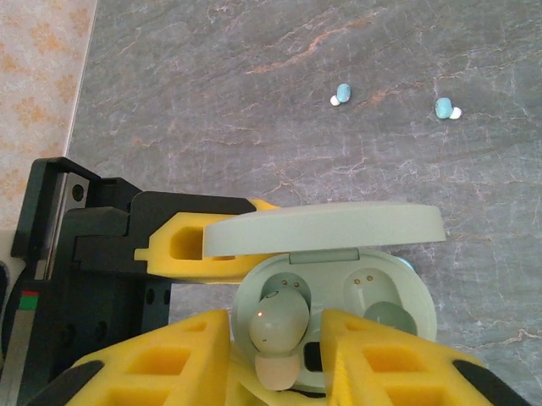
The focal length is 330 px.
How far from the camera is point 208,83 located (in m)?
0.488

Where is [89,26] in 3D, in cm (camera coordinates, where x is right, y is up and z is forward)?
(-36.2, 34.0, 64.1)

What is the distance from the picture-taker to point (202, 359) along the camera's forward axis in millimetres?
64

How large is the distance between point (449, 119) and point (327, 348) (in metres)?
0.337

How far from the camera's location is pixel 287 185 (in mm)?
419

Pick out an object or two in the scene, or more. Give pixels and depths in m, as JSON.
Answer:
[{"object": "charging case", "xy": [326, 230], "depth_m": 0.069}, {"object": "loose earbud", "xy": [344, 91], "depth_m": 0.386}]

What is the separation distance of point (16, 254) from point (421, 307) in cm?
11.9

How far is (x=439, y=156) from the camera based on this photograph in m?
0.348

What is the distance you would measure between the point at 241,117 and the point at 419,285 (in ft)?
1.309

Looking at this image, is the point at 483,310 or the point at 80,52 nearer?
the point at 483,310

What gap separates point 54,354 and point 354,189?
33.6 cm

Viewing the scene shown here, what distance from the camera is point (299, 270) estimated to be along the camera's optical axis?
101 millimetres

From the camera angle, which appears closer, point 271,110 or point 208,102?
point 271,110

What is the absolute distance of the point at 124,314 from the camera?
0.121 meters

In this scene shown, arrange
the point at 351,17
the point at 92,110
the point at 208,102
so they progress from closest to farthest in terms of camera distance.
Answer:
the point at 351,17
the point at 208,102
the point at 92,110

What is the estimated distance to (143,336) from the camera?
0.074 metres

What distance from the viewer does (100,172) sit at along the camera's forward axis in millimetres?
571

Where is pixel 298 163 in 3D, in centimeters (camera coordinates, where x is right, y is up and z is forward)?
(3.0, 4.6, 41.5)
